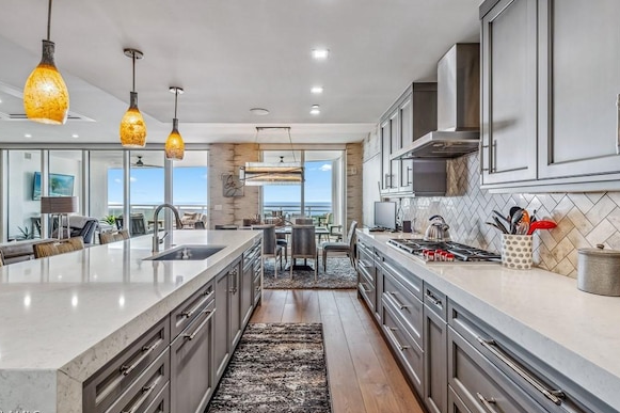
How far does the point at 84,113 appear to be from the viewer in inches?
208

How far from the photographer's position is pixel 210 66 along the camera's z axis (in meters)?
2.80

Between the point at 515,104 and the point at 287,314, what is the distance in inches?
123

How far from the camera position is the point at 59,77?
68.5 inches

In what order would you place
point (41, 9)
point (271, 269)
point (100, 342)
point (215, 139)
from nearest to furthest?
1. point (100, 342)
2. point (41, 9)
3. point (271, 269)
4. point (215, 139)

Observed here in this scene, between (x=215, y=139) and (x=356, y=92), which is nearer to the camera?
(x=356, y=92)

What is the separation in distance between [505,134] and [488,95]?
31cm

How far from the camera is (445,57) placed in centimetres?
251

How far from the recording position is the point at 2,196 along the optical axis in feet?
25.8

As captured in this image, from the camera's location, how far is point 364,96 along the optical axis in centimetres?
362

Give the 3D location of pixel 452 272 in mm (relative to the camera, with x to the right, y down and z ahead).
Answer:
(744, 342, 1695)

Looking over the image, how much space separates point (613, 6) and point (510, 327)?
110 centimetres

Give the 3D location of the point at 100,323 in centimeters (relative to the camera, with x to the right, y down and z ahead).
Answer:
(-62, 35, 97)

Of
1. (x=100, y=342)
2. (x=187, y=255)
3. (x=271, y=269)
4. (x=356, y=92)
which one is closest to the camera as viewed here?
(x=100, y=342)

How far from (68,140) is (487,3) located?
9.04 m

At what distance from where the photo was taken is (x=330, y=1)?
6.09ft

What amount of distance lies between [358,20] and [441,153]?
1.33 meters

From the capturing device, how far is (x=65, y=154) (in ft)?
27.1

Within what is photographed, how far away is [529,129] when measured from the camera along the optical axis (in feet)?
4.91

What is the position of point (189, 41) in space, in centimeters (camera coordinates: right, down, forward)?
(-88, -120, 234)

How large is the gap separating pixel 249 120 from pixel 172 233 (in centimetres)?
207

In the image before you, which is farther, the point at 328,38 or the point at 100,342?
the point at 328,38

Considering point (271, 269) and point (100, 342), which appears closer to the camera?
point (100, 342)
